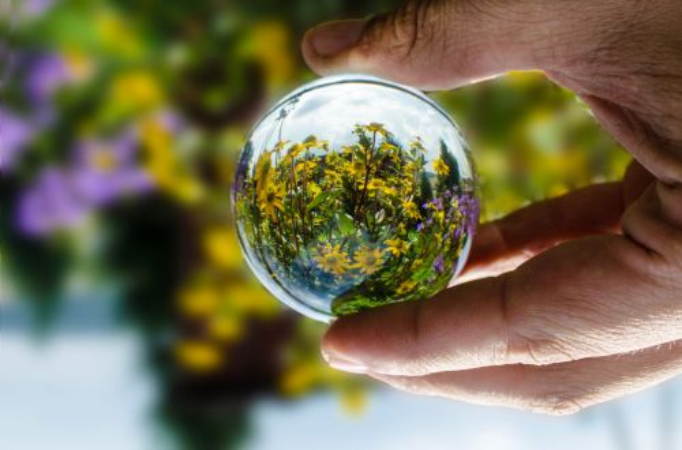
Determine whether pixel (467, 352) is positioned at a distance of less than 70 centimeters from the camera.
yes
Roughly how far is pixel (599, 205) from the glass ball at (355, 198) in the actual scene (cm)? Round it. Leave out the unit.
12
Estimate the real-world distance between pixel (467, 352) and pixel (385, 201). Answer in cm. Round it. Leave out the unit.
5
What's the distance from my viewpoint to the glass ball (cm)? Round it. Leave out the unit.
33
Please report the distance between the lens and pixel (300, 195). Answer in cm. Round it. Leave out the unit.
33
Of pixel (385, 201) and pixel (599, 205), which has the smaller depth?
pixel (385, 201)
